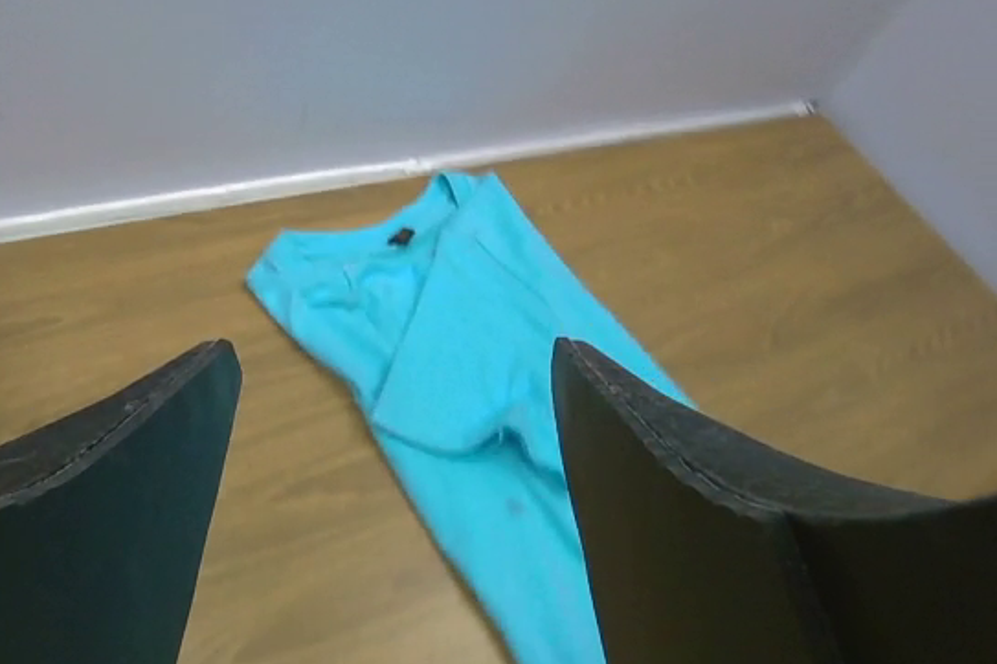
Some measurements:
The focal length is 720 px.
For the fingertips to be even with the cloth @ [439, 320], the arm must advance 23 centimeters.
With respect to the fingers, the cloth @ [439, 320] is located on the right.
